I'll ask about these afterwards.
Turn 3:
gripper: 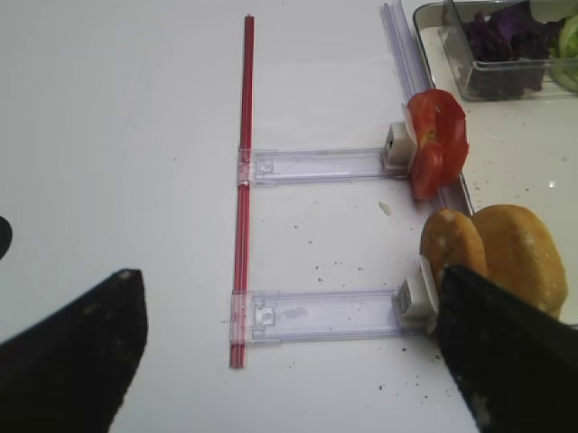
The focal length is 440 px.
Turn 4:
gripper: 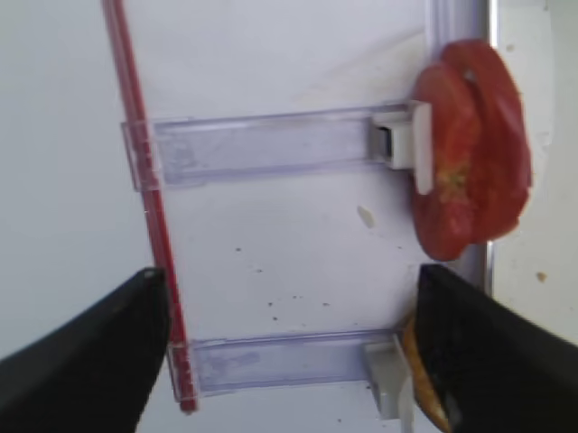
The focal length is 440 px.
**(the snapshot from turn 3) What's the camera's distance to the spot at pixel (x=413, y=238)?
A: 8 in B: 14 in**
B: 14 in

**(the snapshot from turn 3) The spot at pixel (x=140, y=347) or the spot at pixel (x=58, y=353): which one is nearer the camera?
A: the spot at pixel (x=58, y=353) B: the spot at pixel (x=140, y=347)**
A: the spot at pixel (x=58, y=353)

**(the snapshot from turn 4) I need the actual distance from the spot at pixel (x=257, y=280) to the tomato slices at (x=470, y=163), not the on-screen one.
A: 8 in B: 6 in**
B: 6 in

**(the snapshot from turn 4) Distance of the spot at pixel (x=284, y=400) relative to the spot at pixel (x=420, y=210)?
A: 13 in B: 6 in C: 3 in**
B: 6 in

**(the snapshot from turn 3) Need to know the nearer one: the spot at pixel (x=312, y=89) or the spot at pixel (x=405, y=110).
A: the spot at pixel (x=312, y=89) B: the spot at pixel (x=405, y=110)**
B: the spot at pixel (x=405, y=110)

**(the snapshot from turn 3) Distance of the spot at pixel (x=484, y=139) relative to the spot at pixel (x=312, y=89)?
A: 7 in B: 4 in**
A: 7 in

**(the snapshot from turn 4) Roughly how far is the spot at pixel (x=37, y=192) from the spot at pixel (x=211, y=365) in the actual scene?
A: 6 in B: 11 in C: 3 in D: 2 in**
A: 6 in

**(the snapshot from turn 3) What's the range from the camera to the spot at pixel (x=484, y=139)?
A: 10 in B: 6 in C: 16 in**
C: 16 in

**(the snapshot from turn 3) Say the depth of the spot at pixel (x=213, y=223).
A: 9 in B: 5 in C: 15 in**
C: 15 in

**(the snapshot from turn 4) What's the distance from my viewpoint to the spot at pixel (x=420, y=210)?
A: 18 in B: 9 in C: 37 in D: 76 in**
B: 9 in

